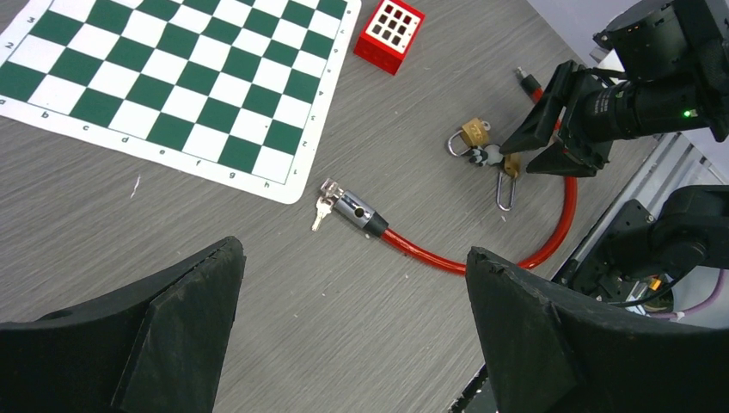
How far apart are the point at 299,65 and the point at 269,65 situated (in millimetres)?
37

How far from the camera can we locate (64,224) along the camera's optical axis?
33.7 centimetres

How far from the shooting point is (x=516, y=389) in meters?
0.103

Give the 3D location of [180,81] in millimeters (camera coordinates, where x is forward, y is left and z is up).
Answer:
(413, 206, 141)

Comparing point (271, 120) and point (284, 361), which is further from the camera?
point (271, 120)

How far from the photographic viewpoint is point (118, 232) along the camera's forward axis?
1.139ft

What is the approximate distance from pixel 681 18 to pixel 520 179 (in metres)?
0.248

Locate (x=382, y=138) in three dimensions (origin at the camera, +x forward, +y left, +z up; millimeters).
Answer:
(466, -23, 86)

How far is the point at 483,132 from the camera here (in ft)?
1.630

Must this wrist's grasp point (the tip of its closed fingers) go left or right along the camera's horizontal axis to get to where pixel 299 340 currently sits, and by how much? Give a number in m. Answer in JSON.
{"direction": "left", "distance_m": 0.060}

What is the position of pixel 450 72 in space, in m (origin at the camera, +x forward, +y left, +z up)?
(0.537, -0.125, 0.195)

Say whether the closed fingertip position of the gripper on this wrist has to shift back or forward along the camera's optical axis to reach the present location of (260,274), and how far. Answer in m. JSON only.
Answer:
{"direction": "forward", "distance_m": 0.223}

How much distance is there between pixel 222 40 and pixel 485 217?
15.36 inches

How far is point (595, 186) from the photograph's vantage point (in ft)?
1.796

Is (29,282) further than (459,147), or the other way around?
(459,147)

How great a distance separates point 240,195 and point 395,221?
17.5 cm

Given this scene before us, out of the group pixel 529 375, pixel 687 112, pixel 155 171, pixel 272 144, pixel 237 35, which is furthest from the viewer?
pixel 237 35

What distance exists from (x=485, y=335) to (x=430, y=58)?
0.486 meters

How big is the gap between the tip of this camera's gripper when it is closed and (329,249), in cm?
25.5

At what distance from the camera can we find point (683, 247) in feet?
1.271

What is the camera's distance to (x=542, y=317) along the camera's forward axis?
88 mm

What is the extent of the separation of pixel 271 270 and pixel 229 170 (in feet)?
0.381

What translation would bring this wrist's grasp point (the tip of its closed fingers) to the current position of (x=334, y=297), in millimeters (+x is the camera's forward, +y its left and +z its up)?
(236, 28, -75)

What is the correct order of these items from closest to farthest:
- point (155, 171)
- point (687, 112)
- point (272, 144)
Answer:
point (687, 112), point (155, 171), point (272, 144)

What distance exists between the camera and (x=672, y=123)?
329mm

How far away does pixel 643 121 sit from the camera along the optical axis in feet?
1.140

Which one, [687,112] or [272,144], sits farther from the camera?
[272,144]
